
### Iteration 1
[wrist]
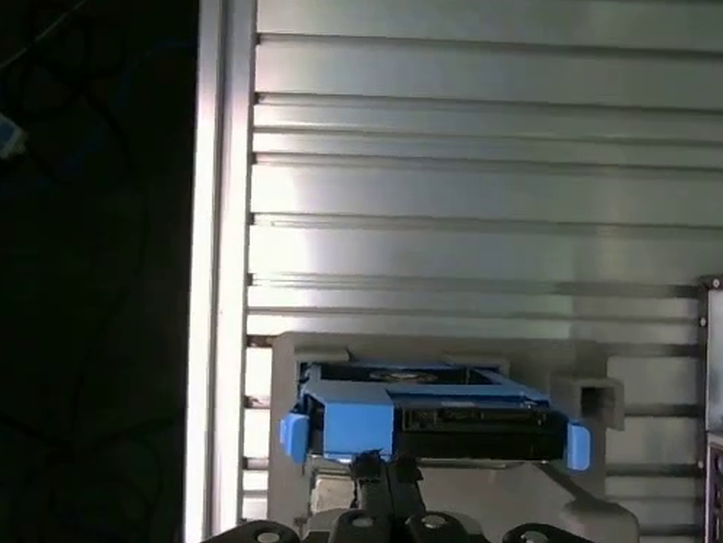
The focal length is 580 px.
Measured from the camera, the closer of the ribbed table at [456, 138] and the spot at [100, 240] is the ribbed table at [456, 138].

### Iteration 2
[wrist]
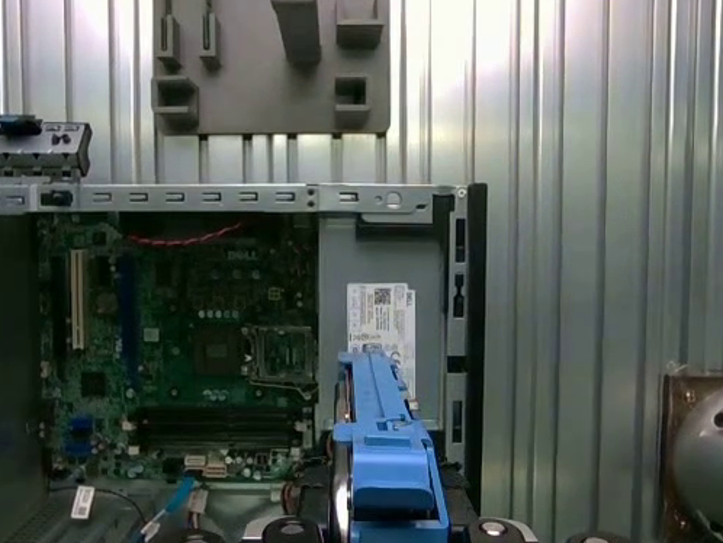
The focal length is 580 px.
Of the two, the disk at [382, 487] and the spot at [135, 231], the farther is the spot at [135, 231].
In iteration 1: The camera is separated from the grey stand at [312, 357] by 34.4 centimetres.

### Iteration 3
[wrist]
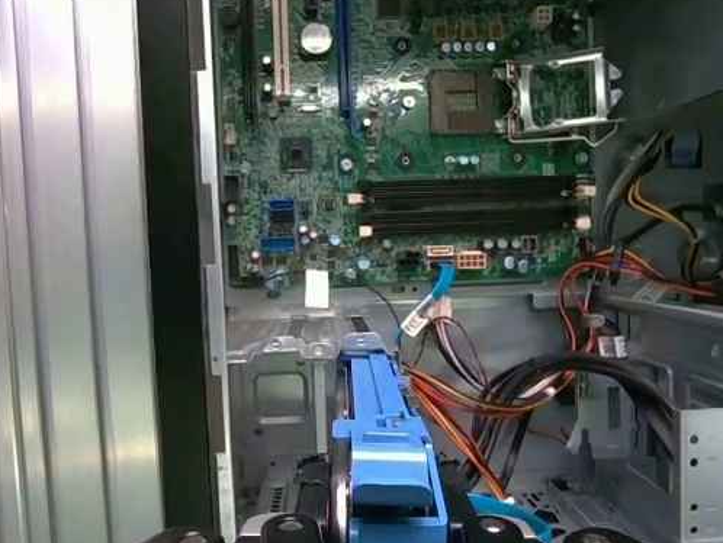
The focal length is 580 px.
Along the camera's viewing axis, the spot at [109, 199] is 38.8 centimetres out.
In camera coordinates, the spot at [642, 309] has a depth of 33.2 centimetres.

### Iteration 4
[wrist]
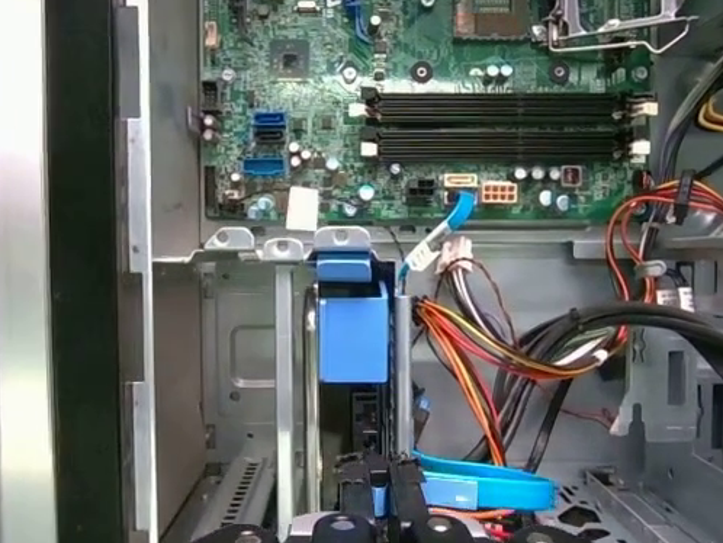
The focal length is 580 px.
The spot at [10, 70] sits 32.8 centimetres from the camera.
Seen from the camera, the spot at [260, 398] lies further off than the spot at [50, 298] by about 17.5 centimetres.
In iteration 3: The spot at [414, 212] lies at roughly 38.1 centimetres from the camera.
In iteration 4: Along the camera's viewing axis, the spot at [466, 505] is 16.5 centimetres out.
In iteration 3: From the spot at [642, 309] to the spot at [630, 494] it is 12.1 centimetres.
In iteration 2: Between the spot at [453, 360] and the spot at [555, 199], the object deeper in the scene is the spot at [555, 199].
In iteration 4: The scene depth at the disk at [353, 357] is 17.8 centimetres.
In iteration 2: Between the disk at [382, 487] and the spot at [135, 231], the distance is 41.4 centimetres.
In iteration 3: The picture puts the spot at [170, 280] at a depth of 22.1 centimetres.
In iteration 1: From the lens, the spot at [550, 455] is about 22.3 centimetres away.
